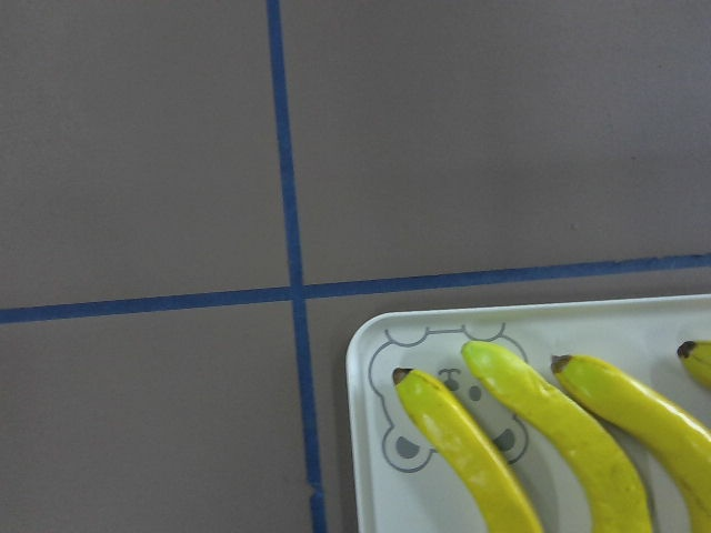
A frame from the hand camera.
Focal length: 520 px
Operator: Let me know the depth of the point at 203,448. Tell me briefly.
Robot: It's 35.5 centimetres away.
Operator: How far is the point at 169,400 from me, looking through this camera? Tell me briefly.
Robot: 35.8 centimetres or so.
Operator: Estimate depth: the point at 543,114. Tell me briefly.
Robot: That's 38.9 centimetres.
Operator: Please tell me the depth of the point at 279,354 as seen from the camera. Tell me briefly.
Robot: It's 36.4 centimetres away.
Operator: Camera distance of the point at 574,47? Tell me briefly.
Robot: About 39.5 centimetres from the camera.
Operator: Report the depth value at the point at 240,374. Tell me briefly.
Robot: It's 36.1 centimetres away.
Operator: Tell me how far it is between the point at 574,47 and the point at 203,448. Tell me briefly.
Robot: The distance is about 40.2 centimetres.
